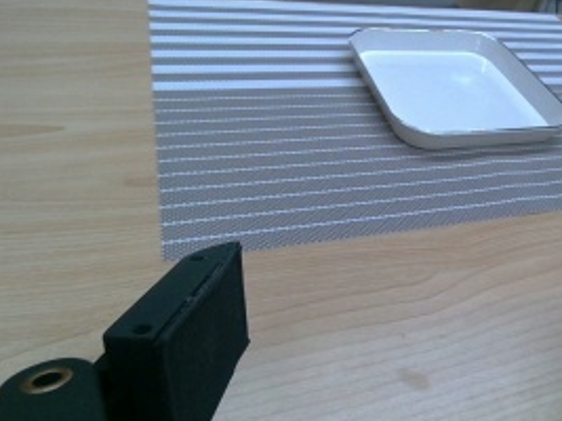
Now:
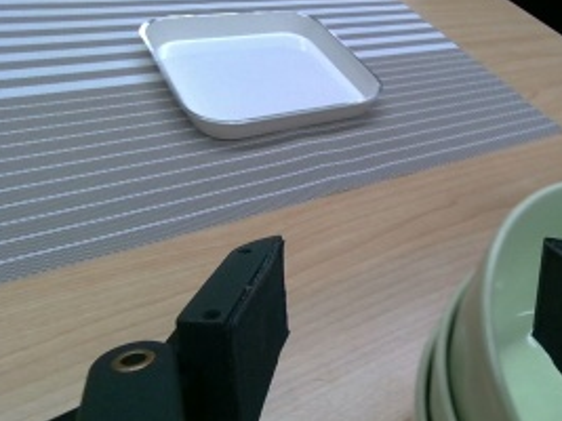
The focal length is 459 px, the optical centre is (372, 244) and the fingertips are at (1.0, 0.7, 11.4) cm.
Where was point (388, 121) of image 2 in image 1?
out of view
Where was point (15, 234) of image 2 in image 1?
[241, 211]
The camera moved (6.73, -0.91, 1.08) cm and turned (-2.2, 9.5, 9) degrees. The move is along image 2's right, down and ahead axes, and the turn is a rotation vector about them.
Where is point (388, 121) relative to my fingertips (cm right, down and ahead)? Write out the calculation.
In image 1: out of view, so can't triangulate
Depth by eye ≈ 35.8 cm
Right of the camera = (x − centre x) × depth ÷ focal length = (388 − 372) × 35.8 ÷ 459 = 1.2 cm
Down from the camera = (y − centre y) × depth ÷ focal length = (121 − 244) × 35.8 ÷ 459 = -9.6 cm
From the fingertips = (right, down, depth) − fingertips = (1.2, -9.6, 35.8) − (1.0, 0.7, 11.4) = (0.2, -10.3, 24.4) cm
Between the fingers? no
